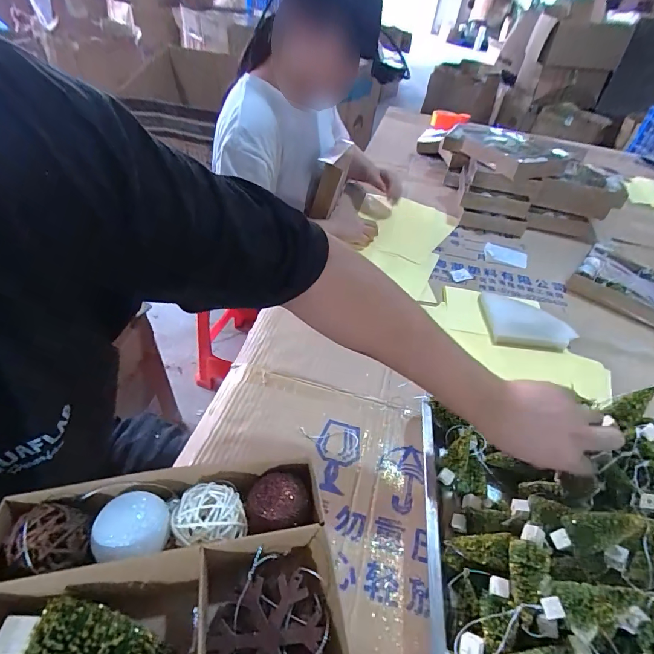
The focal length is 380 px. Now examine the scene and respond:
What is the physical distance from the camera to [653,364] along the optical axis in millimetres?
684

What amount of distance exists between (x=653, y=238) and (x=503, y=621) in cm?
113.8

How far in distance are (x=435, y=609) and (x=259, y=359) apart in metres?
0.386

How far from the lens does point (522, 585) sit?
13.59 inches

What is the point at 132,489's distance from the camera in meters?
0.218

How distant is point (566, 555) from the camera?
0.367 metres

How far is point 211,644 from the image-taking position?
7.20 inches

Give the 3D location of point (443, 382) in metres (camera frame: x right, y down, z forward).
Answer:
(0.112, 0.054, 0.369)

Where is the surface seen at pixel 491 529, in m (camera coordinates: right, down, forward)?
(0.176, 0.217, 0.408)

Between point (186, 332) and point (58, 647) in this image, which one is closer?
point (58, 647)

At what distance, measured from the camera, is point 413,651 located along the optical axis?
1.183ft

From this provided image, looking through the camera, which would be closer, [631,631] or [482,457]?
[631,631]

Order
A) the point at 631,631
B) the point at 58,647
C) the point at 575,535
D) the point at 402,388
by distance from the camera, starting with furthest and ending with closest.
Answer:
the point at 402,388 > the point at 575,535 > the point at 631,631 > the point at 58,647

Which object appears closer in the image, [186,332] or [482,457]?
[482,457]

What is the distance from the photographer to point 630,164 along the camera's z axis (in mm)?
1432

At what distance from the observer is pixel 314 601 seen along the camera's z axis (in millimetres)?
197

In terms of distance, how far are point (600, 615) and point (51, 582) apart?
39.6 centimetres

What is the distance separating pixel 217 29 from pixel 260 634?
270.4cm

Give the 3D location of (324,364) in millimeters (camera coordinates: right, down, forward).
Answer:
(-4, 65, 670)

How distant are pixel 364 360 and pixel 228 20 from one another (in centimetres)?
229.1

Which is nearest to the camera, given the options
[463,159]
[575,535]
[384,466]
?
[575,535]

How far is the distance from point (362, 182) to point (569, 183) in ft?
1.687

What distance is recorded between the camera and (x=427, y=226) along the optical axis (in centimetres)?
103.7
